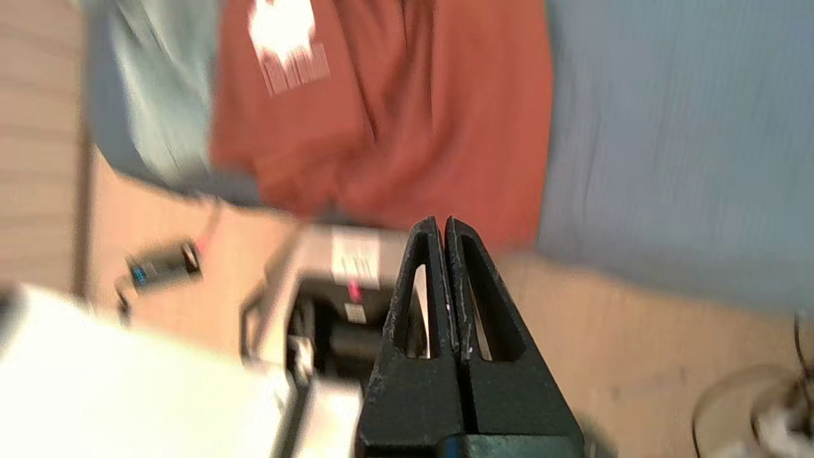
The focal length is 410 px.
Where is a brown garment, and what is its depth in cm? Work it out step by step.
Location: (405, 138)
Opposite edges: (216, 97), (549, 126)
Size in pixels = sqrt((549 - 216)**2 + (126 - 97)**2) = 334 px
Real size ~ 36.0 cm
Distance from the camera = focal length * real size / size in pixels = 410 * 36.0 / 334 = 44.2 cm
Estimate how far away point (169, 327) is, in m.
1.253
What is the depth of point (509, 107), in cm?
41.5
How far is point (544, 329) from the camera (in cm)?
97.4
